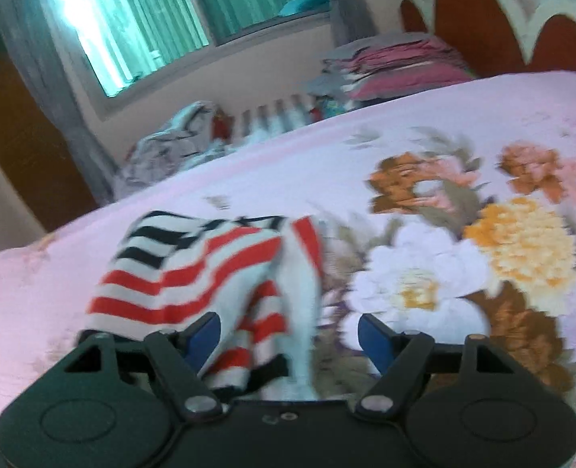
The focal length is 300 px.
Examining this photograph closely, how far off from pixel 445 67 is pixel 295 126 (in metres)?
0.69

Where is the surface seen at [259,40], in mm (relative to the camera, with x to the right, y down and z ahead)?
(-169, -1138, 1488)

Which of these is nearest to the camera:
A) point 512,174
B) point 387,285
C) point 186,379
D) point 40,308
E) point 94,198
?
point 186,379

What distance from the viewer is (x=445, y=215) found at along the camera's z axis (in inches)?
10.18

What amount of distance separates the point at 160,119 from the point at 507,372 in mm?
1988

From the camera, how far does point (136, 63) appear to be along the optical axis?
157.1 cm

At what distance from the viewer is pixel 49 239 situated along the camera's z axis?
0.59 m

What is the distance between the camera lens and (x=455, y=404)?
1.94 inches

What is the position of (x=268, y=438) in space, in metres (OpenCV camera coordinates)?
(-0.004, 0.038, 0.046)

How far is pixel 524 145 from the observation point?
27.9 centimetres

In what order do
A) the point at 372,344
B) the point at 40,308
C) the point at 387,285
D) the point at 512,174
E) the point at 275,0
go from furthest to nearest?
1. the point at 275,0
2. the point at 40,308
3. the point at 512,174
4. the point at 387,285
5. the point at 372,344

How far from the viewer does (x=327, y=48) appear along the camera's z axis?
1.53 m

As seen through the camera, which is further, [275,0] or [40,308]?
[275,0]

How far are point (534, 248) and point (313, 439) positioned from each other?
0.26m

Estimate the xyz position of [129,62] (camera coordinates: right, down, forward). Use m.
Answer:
(-1.052, -1.160, 1.554)

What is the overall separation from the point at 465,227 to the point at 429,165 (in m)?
0.11

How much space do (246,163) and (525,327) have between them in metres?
0.43

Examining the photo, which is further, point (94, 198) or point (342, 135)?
point (94, 198)

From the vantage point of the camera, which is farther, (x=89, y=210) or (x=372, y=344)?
(x=89, y=210)

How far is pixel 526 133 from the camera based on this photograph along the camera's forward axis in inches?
11.48

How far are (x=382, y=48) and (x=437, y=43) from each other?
20.7 cm

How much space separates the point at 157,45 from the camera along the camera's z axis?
4.993 ft

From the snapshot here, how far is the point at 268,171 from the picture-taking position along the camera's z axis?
0.42m
